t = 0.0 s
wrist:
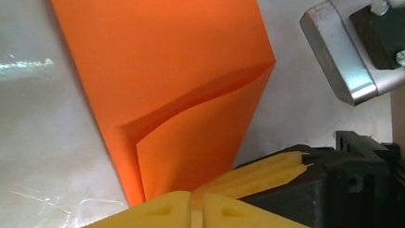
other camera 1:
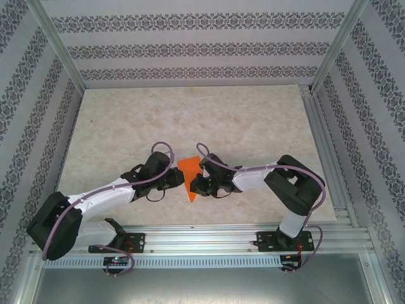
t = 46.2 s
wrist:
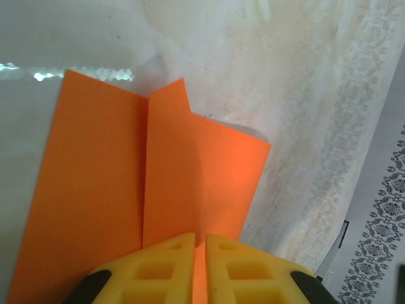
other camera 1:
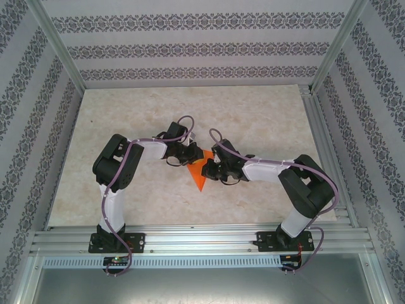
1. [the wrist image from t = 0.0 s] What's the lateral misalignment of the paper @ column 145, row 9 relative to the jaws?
22 mm left
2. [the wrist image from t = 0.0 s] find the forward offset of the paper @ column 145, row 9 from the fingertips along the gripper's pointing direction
83 mm
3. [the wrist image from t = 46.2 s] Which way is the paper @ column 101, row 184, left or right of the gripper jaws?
left
